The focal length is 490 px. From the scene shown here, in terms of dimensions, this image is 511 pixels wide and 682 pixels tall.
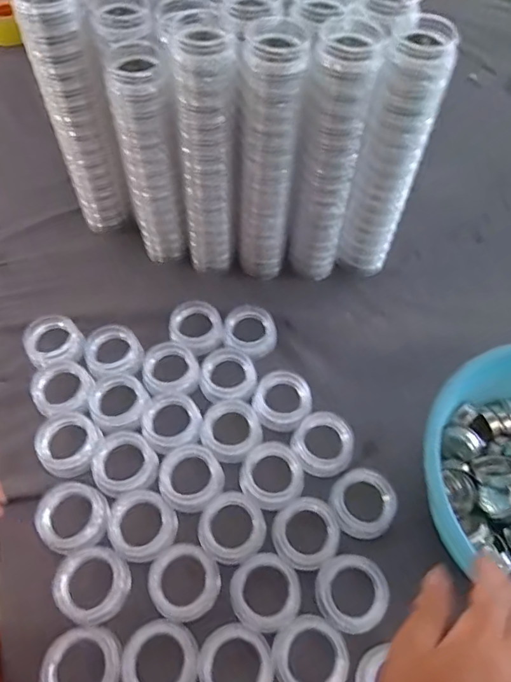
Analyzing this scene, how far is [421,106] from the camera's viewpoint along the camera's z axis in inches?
19.71

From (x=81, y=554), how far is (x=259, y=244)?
0.417 metres

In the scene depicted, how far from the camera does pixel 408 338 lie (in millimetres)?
662

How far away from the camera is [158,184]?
1.940 ft

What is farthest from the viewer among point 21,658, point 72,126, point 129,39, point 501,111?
point 501,111

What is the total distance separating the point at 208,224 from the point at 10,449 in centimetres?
35.5

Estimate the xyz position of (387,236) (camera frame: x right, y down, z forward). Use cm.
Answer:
(17.8, -14.1, 66.4)

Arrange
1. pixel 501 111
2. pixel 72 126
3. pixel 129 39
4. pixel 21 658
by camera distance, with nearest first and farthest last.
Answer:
1. pixel 21 658
2. pixel 129 39
3. pixel 72 126
4. pixel 501 111

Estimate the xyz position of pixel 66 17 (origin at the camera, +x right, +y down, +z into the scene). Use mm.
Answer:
(-191, -327, 498)

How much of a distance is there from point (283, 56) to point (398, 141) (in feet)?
0.538

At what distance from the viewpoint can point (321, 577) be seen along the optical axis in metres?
0.494

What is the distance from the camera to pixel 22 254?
710 mm

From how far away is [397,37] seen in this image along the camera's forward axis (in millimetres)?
480

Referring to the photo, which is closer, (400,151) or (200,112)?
(200,112)

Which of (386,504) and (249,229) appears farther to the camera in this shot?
(249,229)

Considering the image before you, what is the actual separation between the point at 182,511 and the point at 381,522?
210 millimetres

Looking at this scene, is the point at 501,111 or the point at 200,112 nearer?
the point at 200,112

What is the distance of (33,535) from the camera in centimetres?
50.4

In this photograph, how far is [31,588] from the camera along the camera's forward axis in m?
0.485

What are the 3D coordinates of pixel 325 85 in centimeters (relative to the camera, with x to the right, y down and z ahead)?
(6.7, -24.4, 46.9)

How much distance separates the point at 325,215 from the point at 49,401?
398 mm

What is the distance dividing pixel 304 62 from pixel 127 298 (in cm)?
37.9

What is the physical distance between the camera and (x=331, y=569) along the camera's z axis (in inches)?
19.50
